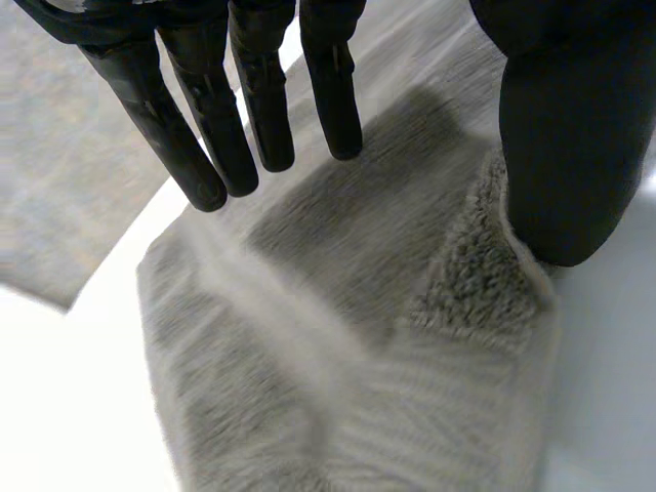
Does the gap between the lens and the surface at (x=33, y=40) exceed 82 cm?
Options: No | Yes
No

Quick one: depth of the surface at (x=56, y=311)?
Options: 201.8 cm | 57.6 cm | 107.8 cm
57.6 cm

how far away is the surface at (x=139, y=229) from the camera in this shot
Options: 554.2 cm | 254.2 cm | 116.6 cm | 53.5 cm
53.5 cm

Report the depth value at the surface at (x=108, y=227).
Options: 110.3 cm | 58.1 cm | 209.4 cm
58.1 cm

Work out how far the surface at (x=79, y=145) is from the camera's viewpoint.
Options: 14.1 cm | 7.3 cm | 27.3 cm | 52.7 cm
52.7 cm

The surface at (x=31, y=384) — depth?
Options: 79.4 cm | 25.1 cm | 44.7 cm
44.7 cm

